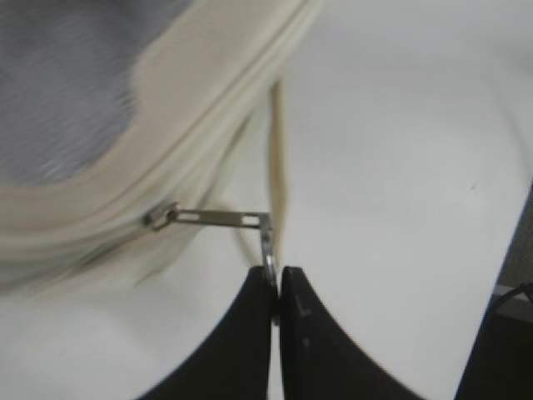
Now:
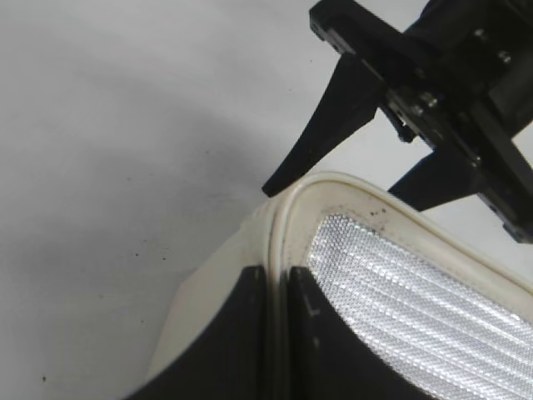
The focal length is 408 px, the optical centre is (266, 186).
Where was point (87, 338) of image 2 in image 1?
[30, 28]
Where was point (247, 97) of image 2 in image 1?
out of view
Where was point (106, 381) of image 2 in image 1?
[35, 60]
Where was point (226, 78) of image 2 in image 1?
out of view
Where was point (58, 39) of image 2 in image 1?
out of view
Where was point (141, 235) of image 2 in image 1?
out of view
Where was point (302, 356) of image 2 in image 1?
on the gripper
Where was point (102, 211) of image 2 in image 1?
out of view
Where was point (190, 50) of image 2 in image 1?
out of view
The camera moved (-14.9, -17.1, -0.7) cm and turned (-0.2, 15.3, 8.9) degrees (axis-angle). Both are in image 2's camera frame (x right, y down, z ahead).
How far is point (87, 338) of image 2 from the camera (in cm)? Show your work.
Match in image 1: (30, 28)
Lens distortion: small
Without the rotation = (30, 28) rotated by (0.2, -15.3, -8.9) degrees = (-177, 45)
Disparity in y = 45 - 338 = -293 px
Pixels from centre = 45 - 186 = -141 px
Depth = (focal length × move down - pixels from centre × move ahead) / disparity = (408 × (-17.1) - (-141) × (-0.7)) / (-293) = (-6976.8 - 98.7) / (-293) = -7075.5 / (-293) = 24.1 cm
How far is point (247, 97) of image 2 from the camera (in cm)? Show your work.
Match in image 1: out of view, so can't triangulate
Depth ≈ 33.8 cm
